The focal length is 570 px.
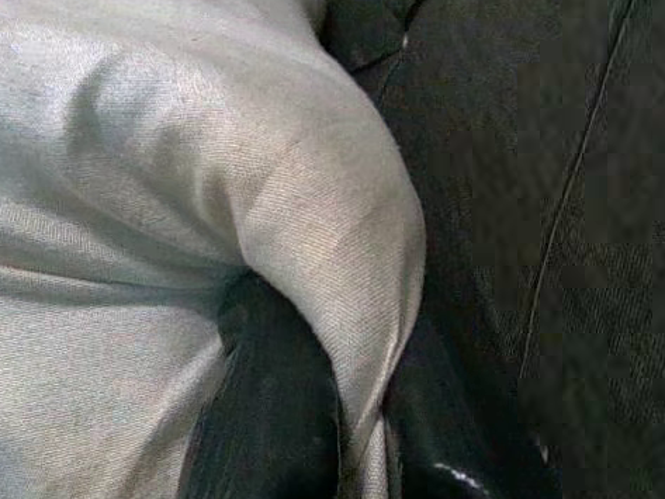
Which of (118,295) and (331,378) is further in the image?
(118,295)

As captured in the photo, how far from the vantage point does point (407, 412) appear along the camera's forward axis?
0.206 feet

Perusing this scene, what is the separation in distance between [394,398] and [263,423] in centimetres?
1.5

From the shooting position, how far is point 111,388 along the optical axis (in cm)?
8.2

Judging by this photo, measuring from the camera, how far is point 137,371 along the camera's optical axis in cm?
8.5

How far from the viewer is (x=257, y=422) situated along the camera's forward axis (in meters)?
0.060

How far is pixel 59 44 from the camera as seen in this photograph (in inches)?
2.95

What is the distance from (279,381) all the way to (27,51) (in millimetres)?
55

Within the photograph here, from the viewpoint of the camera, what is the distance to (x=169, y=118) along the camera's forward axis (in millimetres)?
72

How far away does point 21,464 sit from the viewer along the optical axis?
2.93 inches

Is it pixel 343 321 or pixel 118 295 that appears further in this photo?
pixel 118 295

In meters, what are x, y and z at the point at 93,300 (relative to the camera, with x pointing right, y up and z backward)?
(-0.038, -0.008, -0.089)

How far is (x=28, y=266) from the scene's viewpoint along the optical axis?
8.5 cm

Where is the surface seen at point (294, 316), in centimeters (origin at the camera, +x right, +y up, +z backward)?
(-0.5, -0.8, -6.9)

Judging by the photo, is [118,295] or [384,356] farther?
[118,295]

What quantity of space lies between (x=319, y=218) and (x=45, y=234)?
0.043m

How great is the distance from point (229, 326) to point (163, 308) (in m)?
0.022

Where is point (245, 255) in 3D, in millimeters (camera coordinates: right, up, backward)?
(-11, -1, -74)

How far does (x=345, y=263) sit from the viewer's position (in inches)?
2.62

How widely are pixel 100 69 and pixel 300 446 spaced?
53 mm

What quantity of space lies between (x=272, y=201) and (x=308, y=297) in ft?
0.040
